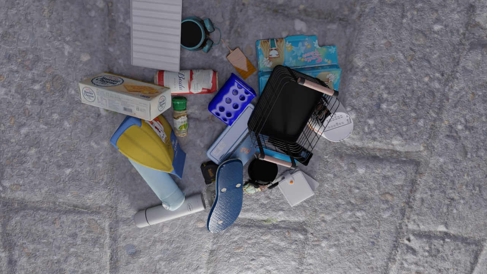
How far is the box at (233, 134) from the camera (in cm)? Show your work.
Edge pixels: (254, 106), (209, 158)
Physical size ≈ 20.4 cm
Size in the image = sqrt((254 - 209)^2 + (158 - 106)^2) = 69 px
Focal length ≈ 350 px
Distance from the camera = focal length * physical size / size in the image = 350 * 20.4 / 69 = 103.5 cm
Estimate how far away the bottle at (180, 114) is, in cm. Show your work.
Edge pixels: (179, 96), (180, 136)
Physical size ≈ 11.7 cm
Size in the image = sqrt((180 - 179)^2 + (136 - 96)^2) = 40 px
Distance from the camera = focal length * physical size / size in the image = 350 * 11.7 / 40 = 102.4 cm
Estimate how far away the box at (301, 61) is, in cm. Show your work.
Edge pixels: (258, 69), (341, 69)
Physical size ≈ 22.9 cm
Size in the image = 341 - 258 = 83 px
Distance from the camera = focal length * physical size / size in the image = 350 * 22.9 / 83 = 96.6 cm
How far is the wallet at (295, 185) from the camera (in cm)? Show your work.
Edge pixels: (288, 202), (318, 182)
Physical size ≈ 11.6 cm
Size in the image = sqrt((318 - 288)^2 + (202 - 182)^2) = 36 px
Distance from the camera = focal length * physical size / size in the image = 350 * 11.6 / 36 = 112.8 cm
